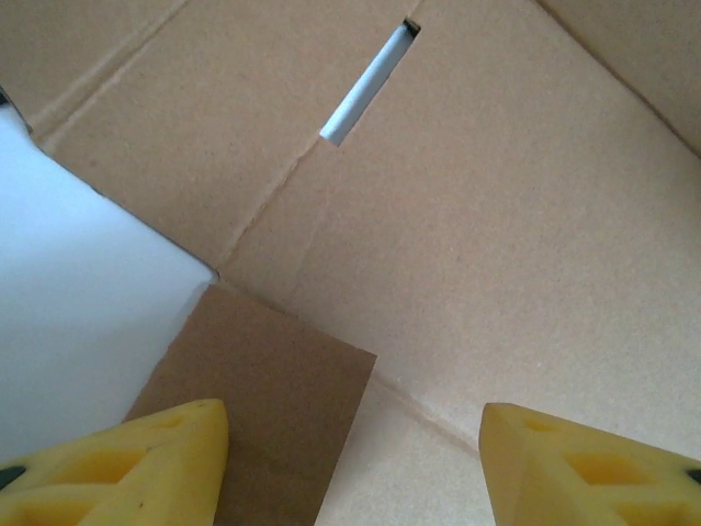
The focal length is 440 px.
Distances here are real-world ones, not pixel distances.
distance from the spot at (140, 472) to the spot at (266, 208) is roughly seventy-five millimetres
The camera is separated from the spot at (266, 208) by one hundred twenty-two millimetres.
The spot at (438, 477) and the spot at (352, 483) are twenty-seven millimetres apart.
